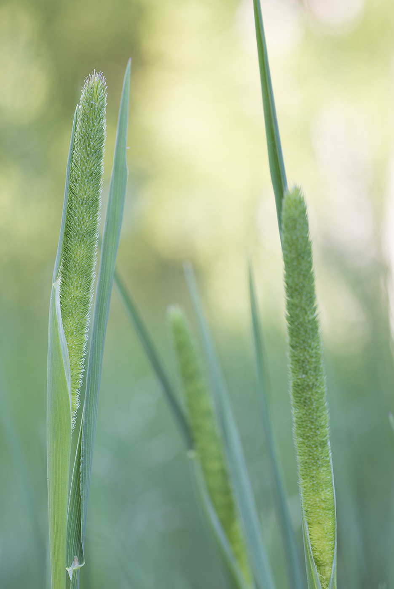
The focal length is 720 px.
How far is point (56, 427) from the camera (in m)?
0.150
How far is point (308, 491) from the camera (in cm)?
15.4
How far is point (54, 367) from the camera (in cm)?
15.1
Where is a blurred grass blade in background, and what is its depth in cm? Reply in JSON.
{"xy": [154, 360], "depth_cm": 20.4}
